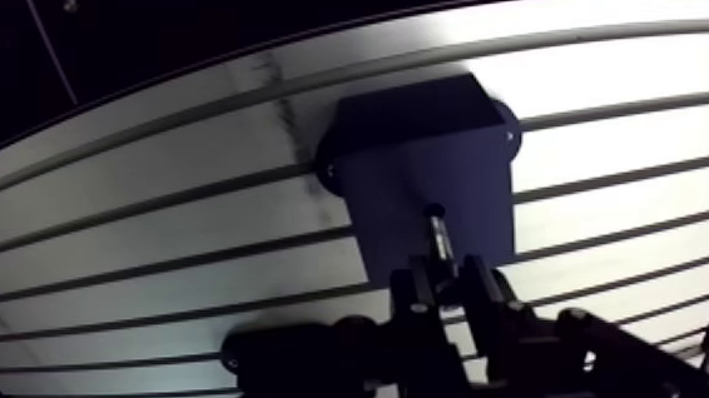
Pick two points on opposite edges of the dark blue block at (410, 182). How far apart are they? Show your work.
Real span ≈ 7.6 cm
Edges: (340, 196), (511, 163)
Apparent span = √((511 - 340)² + (196 - 163)²) = 174 px
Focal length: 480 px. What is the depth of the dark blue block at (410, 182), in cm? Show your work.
Distance from the camera = focal length × real span / apparent span = 480 × 7.6 / 174 = 21.0 cm
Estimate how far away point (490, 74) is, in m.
0.245
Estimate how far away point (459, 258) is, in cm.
22.9
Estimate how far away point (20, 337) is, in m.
0.382
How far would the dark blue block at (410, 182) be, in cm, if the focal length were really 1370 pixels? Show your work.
Distance from the camera = focal length × real span / apparent span = 1370 × 7.6 / 174 = 59.8 cm
